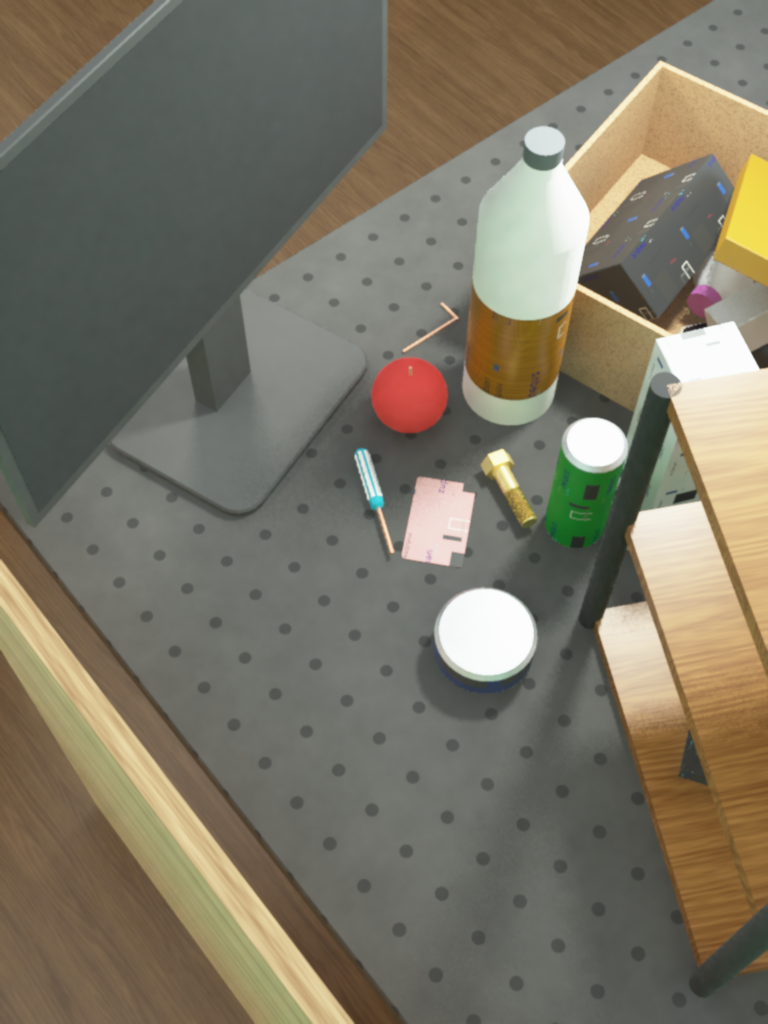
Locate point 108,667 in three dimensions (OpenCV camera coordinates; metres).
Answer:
(-0.451, 0.254, 2.095)

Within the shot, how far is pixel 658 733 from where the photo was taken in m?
1.031

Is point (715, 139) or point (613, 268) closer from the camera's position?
point (613, 268)

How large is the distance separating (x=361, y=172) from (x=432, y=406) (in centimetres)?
162.9

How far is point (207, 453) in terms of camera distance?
1171mm

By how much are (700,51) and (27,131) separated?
37.64 inches

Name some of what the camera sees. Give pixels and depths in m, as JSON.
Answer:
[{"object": "hex key", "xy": [437, 330], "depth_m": 1.253}, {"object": "bolt", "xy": [509, 486], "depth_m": 1.143}]

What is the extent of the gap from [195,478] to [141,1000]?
101.1cm

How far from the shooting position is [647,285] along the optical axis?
45.82 inches

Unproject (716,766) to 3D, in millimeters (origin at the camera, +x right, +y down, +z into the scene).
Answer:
(220, 169, 849)

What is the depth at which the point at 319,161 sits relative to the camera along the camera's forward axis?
1.111 meters

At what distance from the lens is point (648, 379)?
3.469ft

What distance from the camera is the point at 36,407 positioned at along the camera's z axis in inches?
35.61

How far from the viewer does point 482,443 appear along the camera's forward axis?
46.84 inches

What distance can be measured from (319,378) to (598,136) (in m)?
0.354

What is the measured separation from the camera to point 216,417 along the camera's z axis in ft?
3.909

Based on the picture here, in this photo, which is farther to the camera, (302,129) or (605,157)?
(605,157)

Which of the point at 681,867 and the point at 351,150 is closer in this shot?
the point at 681,867
